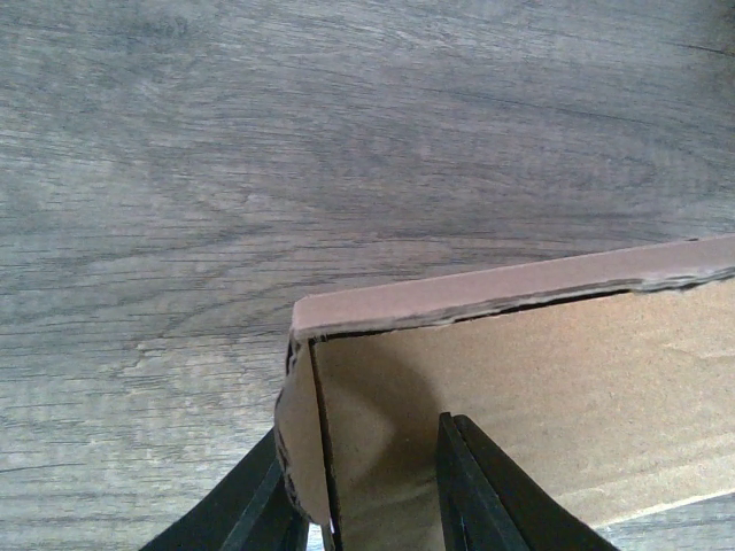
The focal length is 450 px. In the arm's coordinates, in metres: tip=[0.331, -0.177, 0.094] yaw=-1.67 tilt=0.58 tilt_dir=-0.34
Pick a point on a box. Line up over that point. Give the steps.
Box: at (590, 362)
Going straight down, the gripper lands at: (374, 443)
Gap right in the image ≈ 0.047 m
Gap up in the image ≈ 0.016 m
Image right, in the arm's axes = (cos(yaw), sin(yaw)) = (cos(-1.67), sin(-1.67)) = (-0.099, -0.995)
Image up, in the arm's axes = (-sin(yaw), cos(yaw)) = (0.995, -0.099)
Move = gap right × image right + gap up × image up = 0.047 × (-0.099, -0.995) + 0.016 × (0.995, -0.099) = (0.011, -0.048) m
Target = tip + move = (0.331, -0.177) + (0.011, -0.048) = (0.342, -0.225) m
Length of the move = √(0.011² + (-0.048)²) = 0.049 m
Lined up to begin with (within 0.02 m)? 0.049 ≥ 0.02, so no
